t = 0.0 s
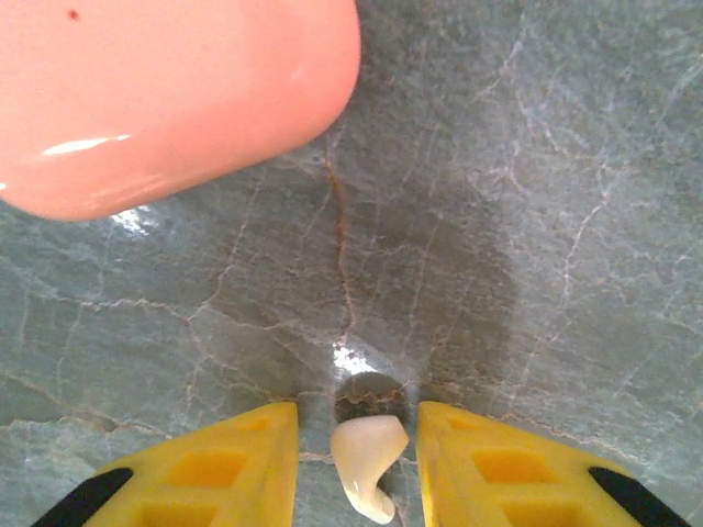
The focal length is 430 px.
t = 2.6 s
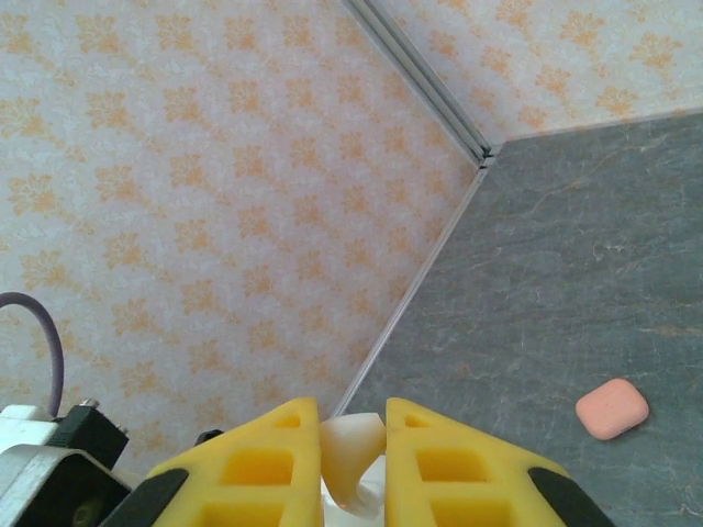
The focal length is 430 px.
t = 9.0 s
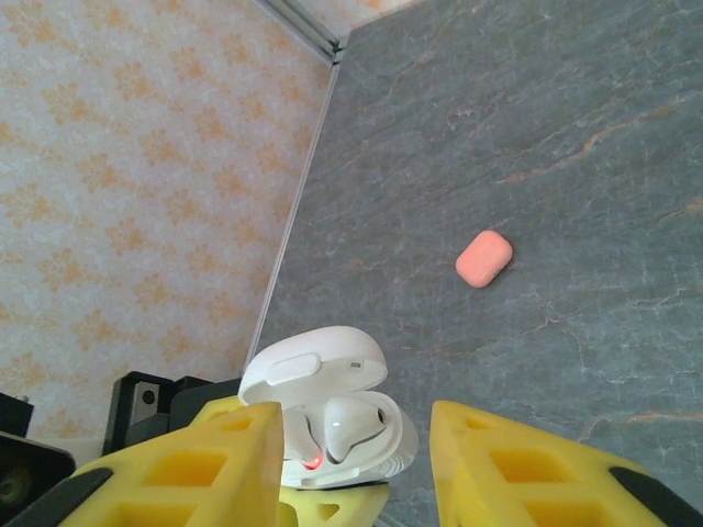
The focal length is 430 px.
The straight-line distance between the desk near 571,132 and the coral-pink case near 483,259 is 6 inches.
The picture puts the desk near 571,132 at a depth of 18 inches.
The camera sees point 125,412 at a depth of 7 inches.
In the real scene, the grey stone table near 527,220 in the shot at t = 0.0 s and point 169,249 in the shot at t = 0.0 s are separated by 3 inches, point to point.
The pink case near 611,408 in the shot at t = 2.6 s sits 16 inches from the camera.
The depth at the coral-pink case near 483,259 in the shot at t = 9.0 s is 18 inches.
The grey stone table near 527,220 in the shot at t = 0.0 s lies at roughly 3 inches from the camera.
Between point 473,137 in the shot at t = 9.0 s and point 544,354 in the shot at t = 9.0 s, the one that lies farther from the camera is point 473,137 in the shot at t = 9.0 s.
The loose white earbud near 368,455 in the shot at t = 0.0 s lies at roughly 4 inches from the camera.
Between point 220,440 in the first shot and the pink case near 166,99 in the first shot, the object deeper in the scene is point 220,440 in the first shot.
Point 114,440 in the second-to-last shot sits 6 inches from the camera.
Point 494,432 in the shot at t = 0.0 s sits 3 inches from the camera.
